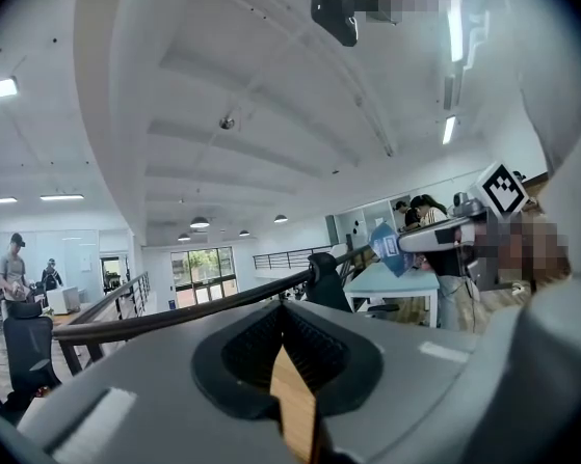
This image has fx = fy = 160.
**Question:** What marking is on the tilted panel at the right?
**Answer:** a black-and-white square marker pattern

**Question:** Report the depth value at pixel [186, 193]. [m]
**Answer:** 4.63 metres

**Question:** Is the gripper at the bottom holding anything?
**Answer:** no, nothing visible

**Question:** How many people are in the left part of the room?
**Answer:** two

